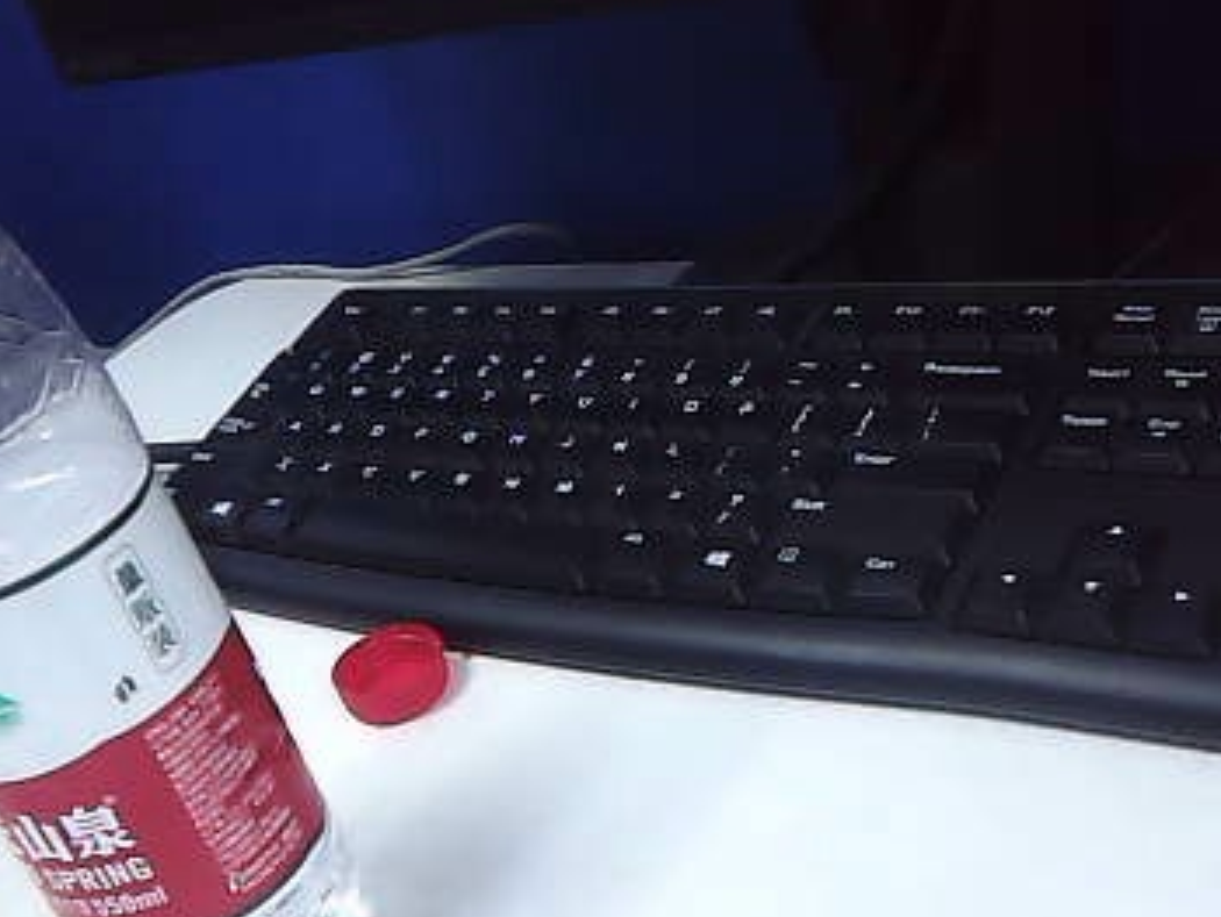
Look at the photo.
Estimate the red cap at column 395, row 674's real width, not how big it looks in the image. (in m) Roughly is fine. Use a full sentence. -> The physical width of the red cap at column 395, row 674 comes out to 0.03 meters.
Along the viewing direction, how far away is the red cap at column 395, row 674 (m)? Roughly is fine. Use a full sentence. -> The range from the camera to the red cap at column 395, row 674 is 0.45 meters.
